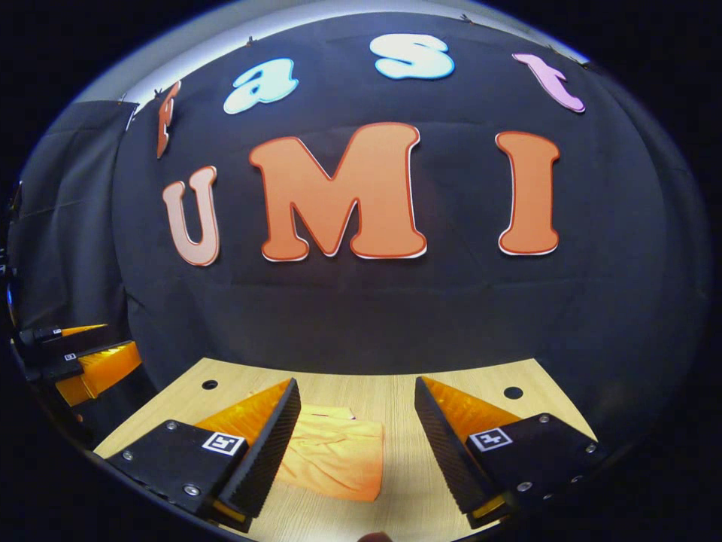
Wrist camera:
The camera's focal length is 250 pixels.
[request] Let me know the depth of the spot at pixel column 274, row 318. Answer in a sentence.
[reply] The camera sees the spot at pixel column 274, row 318 at a depth of 54.8 centimeters.
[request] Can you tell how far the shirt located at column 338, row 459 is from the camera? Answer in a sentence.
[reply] The shirt located at column 338, row 459 has a depth from the camera of 31.9 centimeters.
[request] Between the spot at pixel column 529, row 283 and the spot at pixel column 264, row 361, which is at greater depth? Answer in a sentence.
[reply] Checking the spot at pixel column 529, row 283 against the spot at pixel column 264, row 361, the farther from the camera turns out to be the spot at pixel column 264, row 361.
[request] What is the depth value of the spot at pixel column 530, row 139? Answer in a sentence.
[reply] Seen from the camera, the spot at pixel column 530, row 139 lies at a depth of 35.5 centimeters.
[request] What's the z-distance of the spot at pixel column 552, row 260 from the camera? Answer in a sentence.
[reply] The camera is separated from the spot at pixel column 552, row 260 by 43.4 centimeters.
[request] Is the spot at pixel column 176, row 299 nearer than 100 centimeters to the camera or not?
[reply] yes
